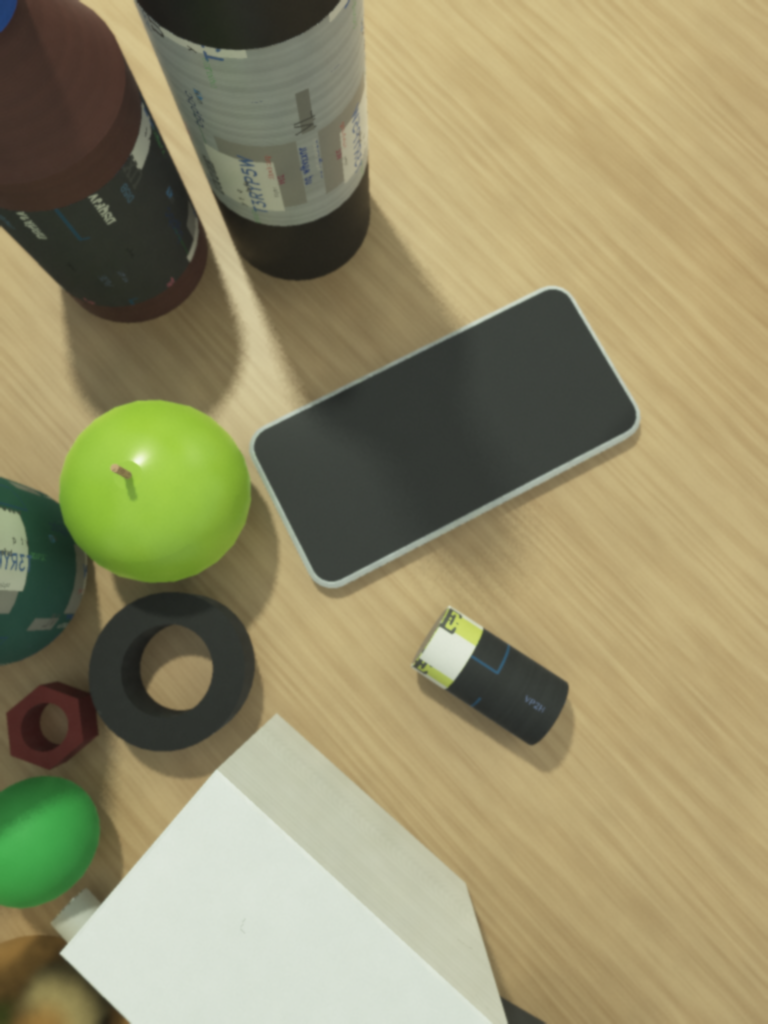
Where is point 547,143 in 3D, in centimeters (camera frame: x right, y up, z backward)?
(6.9, 15.6, -28.6)

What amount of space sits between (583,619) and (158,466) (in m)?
0.163

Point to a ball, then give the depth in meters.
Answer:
[44, 839], 0.211 meters

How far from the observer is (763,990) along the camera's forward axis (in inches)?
9.37

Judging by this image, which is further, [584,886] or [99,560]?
[584,886]

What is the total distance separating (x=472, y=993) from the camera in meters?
0.159

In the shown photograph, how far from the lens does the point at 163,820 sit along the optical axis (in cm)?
24.6

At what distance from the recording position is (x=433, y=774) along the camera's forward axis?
0.816 feet

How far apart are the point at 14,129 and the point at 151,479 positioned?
0.098m

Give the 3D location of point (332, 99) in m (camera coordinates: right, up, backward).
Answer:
(-0.015, 0.117, -0.191)

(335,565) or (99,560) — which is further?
(335,565)

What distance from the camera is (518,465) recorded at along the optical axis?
25.7 centimetres

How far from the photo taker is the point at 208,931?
6.11 inches

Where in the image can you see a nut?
(32, 735)

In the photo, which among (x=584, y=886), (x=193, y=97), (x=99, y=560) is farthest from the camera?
(x=584, y=886)

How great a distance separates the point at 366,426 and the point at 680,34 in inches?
8.83

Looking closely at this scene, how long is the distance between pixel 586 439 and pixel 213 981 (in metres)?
0.207

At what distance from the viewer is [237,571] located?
0.852 ft

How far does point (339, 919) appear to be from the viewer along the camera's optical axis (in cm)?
15.5
